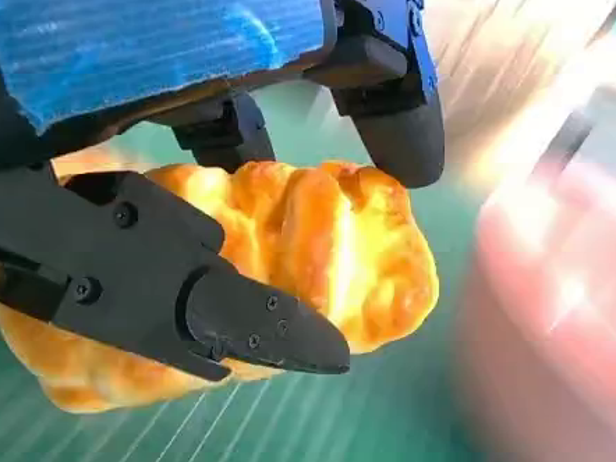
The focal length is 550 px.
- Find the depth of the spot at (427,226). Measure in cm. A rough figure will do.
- That's 43 cm.
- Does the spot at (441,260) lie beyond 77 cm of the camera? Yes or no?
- no
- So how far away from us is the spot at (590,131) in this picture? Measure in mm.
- The camera is 812 mm from the spot at (590,131).
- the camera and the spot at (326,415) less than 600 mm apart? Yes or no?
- yes
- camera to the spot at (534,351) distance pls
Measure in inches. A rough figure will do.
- Somewhere near 7 in.
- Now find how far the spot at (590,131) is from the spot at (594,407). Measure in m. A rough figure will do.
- That's roughly 0.76 m.
